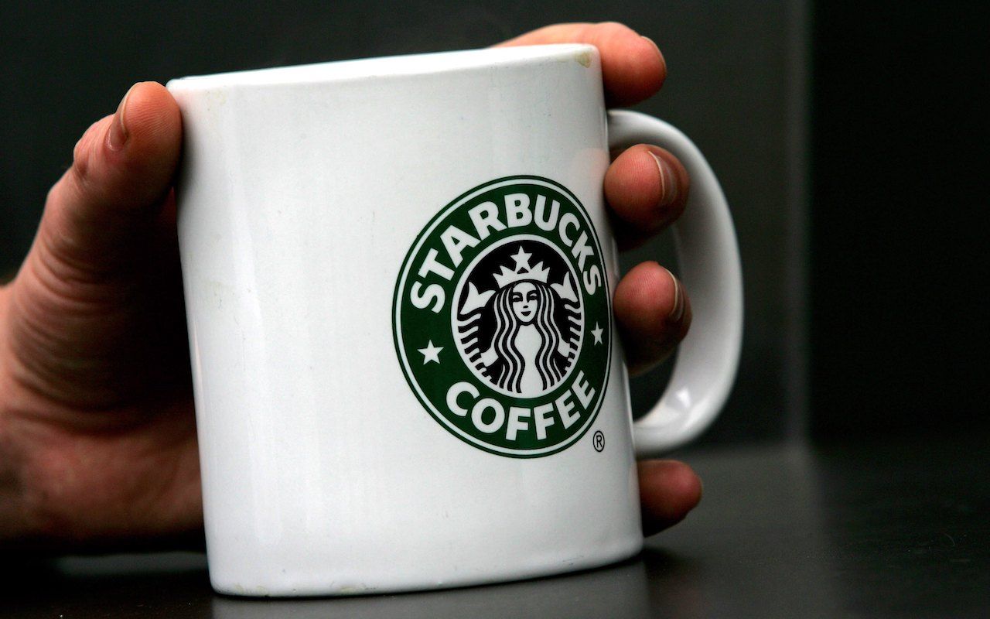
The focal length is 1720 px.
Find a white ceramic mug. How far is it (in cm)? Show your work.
Location: (426, 322)
Opposite edges: (426, 56), (430, 587)
Apparent size = √((430 − 426)² + (587 − 56)²) = 531 px
Physical size ≈ 9.2 cm
Distance = focal length × physical size ÷ apparent size = 1720 × 9.2 ÷ 531 = 29.8 cm
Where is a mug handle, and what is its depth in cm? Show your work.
Location: (703, 286)
Opposite edges: (676, 129), (700, 432)
Apparent size = √((700 − 676)² + (432 − 129)²) = 304 px
Physical size ≈ 6.4 cm
Distance = focal length × physical size ÷ apparent size = 1720 × 6.4 ÷ 304 = 36.2 cm
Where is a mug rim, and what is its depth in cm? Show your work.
Location: (392, 67)
Opposite edges: (166, 85), (597, 49)
Apparent size = √((597 − 166)² + (85 − 49)²) = 433 px
Physical size ≈ 7.5 cm
Distance = focal length × physical size ÷ apparent size = 1720 × 7.5 ÷ 433 = 29.8 cm
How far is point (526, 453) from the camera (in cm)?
30.2
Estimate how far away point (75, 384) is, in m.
0.39
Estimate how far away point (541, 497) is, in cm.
30.3
